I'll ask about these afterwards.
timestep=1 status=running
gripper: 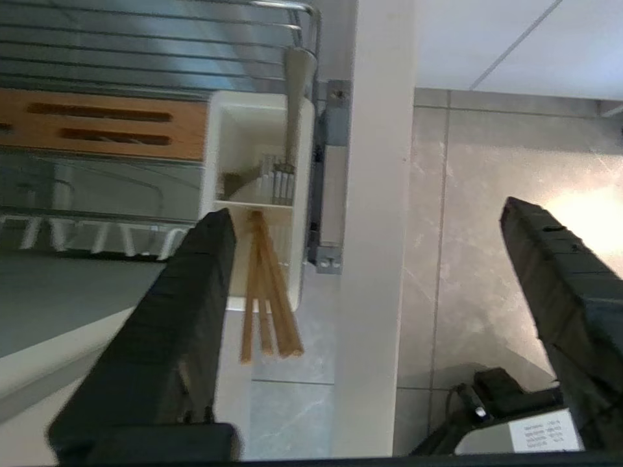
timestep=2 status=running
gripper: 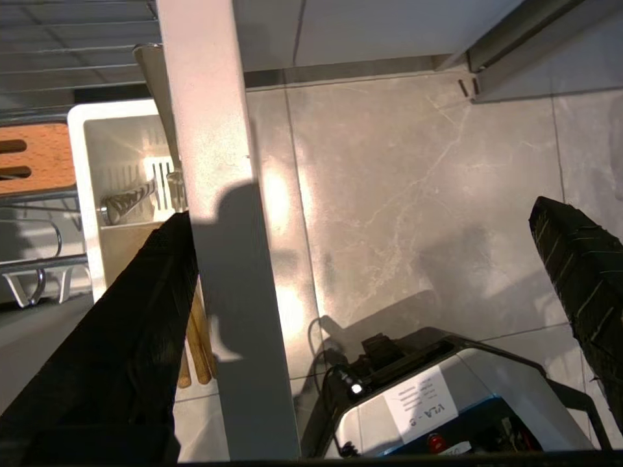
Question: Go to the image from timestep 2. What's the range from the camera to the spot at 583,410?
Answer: Approximately 0.707 meters.

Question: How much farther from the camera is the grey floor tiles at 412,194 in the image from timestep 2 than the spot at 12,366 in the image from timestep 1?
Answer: 0.654 meters.

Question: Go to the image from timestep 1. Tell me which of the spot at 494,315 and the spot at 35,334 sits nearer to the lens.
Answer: The spot at 35,334.

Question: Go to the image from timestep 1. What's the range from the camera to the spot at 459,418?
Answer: Approximately 0.672 meters.

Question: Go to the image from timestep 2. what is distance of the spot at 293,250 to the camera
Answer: Approximately 0.851 meters.

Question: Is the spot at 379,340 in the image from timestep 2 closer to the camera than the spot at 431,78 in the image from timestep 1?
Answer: No.

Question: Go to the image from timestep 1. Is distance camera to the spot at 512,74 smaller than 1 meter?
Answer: Yes.

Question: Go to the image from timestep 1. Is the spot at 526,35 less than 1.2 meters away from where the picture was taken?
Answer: Yes.

